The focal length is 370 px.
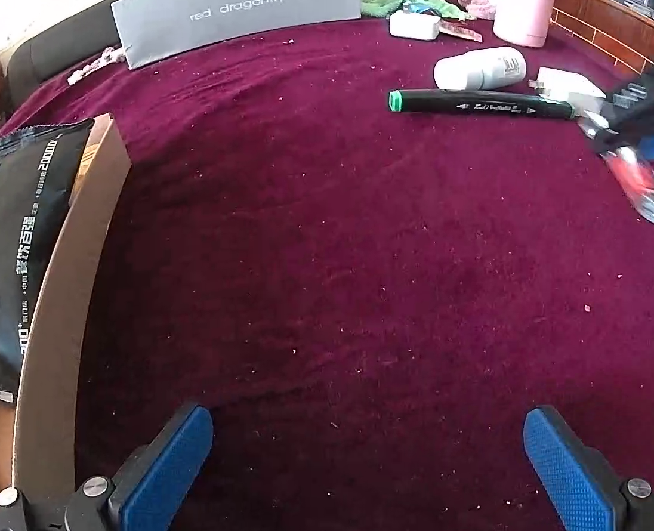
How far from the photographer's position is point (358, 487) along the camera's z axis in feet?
0.306

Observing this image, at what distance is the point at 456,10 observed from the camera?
0.396 meters

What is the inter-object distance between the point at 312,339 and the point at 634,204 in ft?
0.664

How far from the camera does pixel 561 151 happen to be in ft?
0.631

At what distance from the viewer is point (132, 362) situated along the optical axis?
0.410ft

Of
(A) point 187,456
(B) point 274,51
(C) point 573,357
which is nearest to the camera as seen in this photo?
(A) point 187,456

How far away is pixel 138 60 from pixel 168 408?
0.414 metres

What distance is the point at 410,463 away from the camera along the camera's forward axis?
0.316 feet

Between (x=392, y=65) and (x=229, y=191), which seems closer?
(x=229, y=191)

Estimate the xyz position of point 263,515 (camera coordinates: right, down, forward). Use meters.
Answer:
(-0.021, 0.073, 0.089)

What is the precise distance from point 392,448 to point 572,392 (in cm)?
6.9

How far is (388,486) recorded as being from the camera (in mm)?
92

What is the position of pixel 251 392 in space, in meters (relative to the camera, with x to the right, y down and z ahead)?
(-0.026, 0.042, 0.115)

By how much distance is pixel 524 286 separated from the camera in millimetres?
132

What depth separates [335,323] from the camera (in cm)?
12.9

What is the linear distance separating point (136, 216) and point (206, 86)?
0.161 meters

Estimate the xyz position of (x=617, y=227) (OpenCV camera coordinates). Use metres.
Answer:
(0.153, -0.025, 0.150)

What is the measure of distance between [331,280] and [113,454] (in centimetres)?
10.6

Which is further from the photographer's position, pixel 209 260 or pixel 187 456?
pixel 209 260

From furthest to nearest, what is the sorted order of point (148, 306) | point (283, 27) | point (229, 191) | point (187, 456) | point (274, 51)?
point (283, 27) → point (274, 51) → point (229, 191) → point (148, 306) → point (187, 456)

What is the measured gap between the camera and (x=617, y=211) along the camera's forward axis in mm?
158

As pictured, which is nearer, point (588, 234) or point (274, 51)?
point (588, 234)
